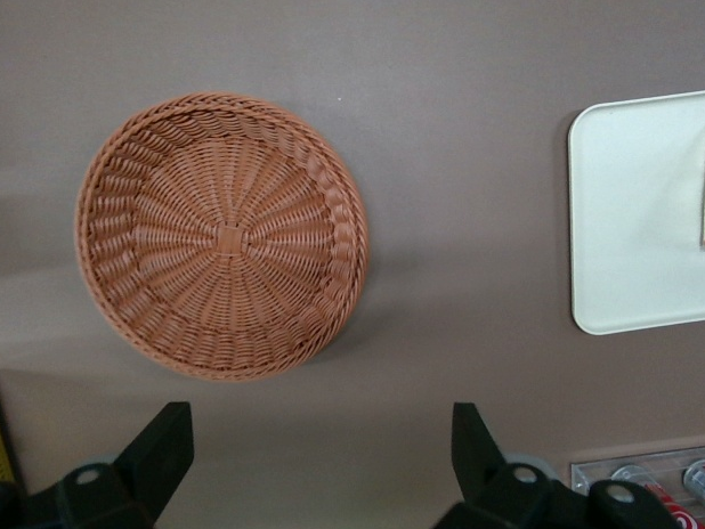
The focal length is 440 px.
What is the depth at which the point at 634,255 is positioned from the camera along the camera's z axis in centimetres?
51.1

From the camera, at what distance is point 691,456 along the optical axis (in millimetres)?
563

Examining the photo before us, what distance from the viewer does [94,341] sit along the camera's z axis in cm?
51.8

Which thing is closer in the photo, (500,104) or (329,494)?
(500,104)

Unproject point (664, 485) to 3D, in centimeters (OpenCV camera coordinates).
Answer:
(40.3, 28.5, 56.0)

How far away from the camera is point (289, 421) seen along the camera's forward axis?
545mm

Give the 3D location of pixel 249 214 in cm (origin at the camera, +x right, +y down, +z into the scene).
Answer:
(-11.1, -5.3, 47.6)

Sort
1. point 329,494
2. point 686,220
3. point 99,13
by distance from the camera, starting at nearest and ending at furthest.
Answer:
point 99,13
point 686,220
point 329,494

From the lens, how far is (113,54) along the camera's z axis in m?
0.46

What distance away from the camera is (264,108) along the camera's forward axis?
1.364ft

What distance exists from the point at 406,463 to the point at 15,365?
486 mm

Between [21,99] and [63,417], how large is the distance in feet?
1.20

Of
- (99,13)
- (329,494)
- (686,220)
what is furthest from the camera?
(329,494)

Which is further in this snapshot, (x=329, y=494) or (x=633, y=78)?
(x=329, y=494)

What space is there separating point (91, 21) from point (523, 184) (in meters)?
0.48

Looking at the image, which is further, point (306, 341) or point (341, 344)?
point (341, 344)

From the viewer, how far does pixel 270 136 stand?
449 millimetres

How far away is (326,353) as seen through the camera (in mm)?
528

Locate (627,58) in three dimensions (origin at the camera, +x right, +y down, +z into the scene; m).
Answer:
(0.296, -0.221, 0.470)

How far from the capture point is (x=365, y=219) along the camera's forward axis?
44.0cm

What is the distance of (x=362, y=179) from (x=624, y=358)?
15.41 inches

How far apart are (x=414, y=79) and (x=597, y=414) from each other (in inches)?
18.36

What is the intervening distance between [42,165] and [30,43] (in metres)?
0.12
